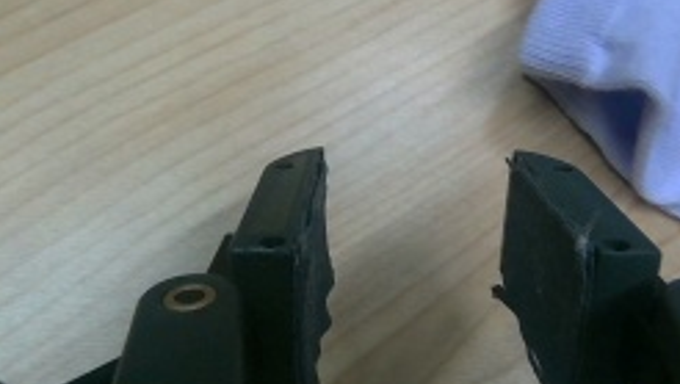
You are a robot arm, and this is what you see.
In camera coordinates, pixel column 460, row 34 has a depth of 14.7 cm.
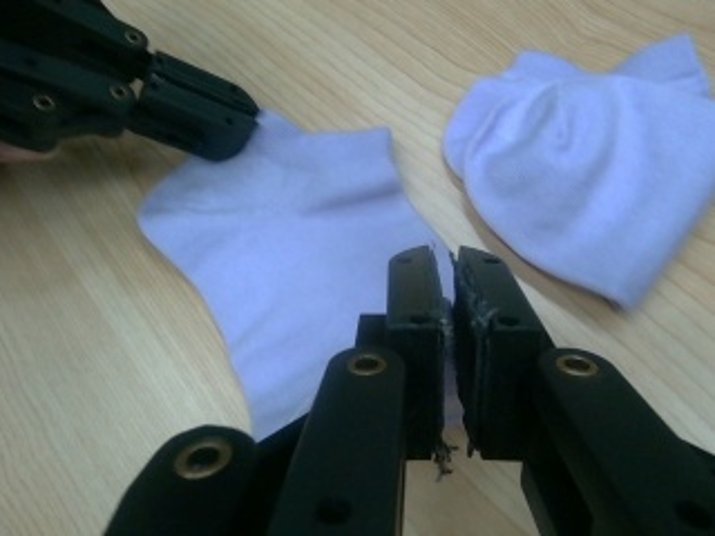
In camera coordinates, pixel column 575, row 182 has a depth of 15.5 cm.
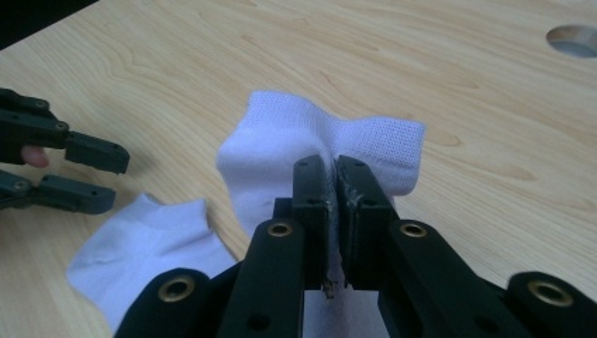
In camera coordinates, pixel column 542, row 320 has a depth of 5.0 cm.
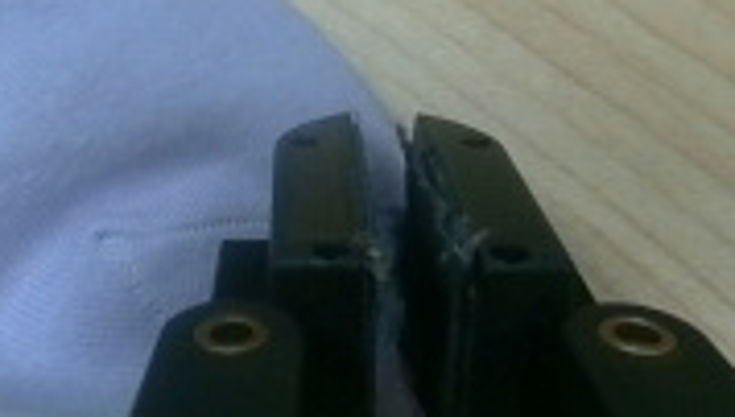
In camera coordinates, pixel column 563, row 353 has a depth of 7.2 cm.
